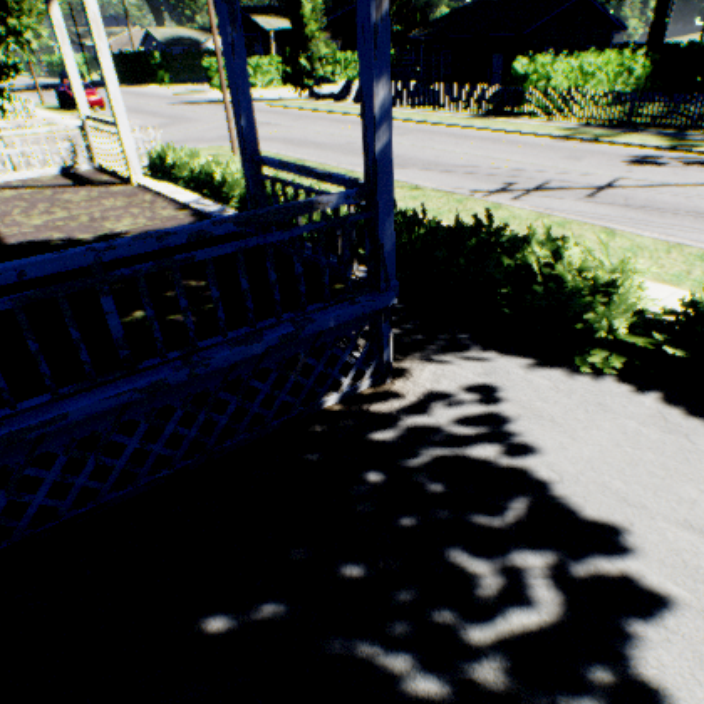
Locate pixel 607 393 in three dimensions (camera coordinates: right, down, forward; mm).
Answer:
(2706, 447, 5425)

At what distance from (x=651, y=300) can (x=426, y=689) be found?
507 cm

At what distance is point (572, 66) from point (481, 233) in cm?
2389

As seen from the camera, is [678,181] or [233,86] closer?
[233,86]

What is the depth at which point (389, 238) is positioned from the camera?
520 centimetres

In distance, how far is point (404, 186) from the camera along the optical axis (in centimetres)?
1371

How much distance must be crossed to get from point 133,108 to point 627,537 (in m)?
41.6

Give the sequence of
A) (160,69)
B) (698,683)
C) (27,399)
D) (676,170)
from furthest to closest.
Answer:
(160,69) → (676,170) → (27,399) → (698,683)

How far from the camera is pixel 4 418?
3797 millimetres

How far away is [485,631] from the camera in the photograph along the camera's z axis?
3236 millimetres

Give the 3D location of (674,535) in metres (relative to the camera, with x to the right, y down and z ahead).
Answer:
(2.42, 1.38, 3.75)

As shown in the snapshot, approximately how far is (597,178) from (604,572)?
42.5ft

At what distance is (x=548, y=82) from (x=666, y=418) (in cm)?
2404

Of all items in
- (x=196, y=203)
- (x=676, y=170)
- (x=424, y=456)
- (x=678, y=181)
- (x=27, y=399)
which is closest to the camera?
(x=27, y=399)

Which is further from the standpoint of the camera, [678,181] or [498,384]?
[678,181]

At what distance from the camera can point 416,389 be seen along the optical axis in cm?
574

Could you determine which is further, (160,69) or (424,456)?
(160,69)

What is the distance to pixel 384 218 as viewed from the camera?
5078mm

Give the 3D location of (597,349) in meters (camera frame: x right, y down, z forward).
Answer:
(2.78, -0.01, 5.84)

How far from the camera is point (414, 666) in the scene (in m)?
3.08

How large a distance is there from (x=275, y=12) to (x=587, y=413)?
215 feet

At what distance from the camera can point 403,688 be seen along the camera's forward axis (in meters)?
2.98

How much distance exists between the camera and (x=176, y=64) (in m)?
73.2
